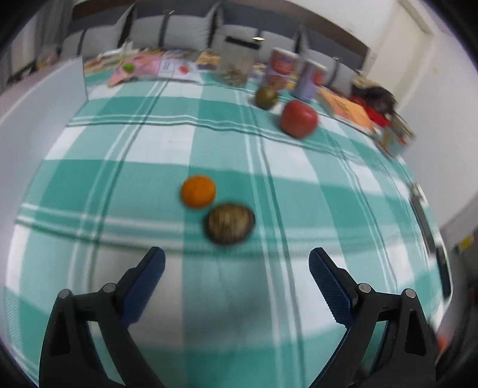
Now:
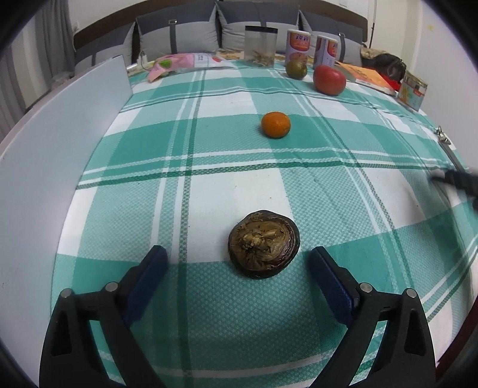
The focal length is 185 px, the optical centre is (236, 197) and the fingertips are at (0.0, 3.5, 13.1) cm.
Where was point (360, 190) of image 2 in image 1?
[274, 293]
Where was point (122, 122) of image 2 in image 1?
[63, 145]
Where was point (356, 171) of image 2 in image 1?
[280, 266]
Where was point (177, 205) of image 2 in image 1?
[84, 282]
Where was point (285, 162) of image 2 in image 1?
[193, 250]
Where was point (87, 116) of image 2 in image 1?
[30, 140]
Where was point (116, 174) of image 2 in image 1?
[43, 221]
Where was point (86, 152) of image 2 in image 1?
[26, 179]
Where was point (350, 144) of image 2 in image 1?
[290, 220]
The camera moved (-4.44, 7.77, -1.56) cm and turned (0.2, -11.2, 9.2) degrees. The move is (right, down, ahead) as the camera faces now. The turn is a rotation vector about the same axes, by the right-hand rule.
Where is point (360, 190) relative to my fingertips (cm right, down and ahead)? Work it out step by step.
Same point in image 1: (274, 293)
Lens distortion: too large to triangulate
Depth by eye ~ 14.2 cm
Right of the camera ~ 11.3 cm
Down from the camera ~ -0.7 cm
From the fingertips = (right, down, depth) - fingertips = (11.3, -0.7, 14.2) - (0.0, 3.5, 13.1) = (11.3, -4.2, 1.1) cm
If I closed now, would that point be between the fingertips? no
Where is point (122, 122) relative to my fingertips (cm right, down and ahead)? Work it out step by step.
Same point in image 1: (63, 145)
Lens distortion: too large to triangulate
Depth by eye ~ 22.5 cm
Right of the camera ~ -17.4 cm
Down from the camera ~ -11.4 cm
From the fingertips = (right, down, depth) - fingertips = (-17.4, -11.4, 22.5) - (0.0, 3.5, 13.1) = (-17.4, -14.9, 9.4) cm
If I closed now, would that point be between the fingertips? no
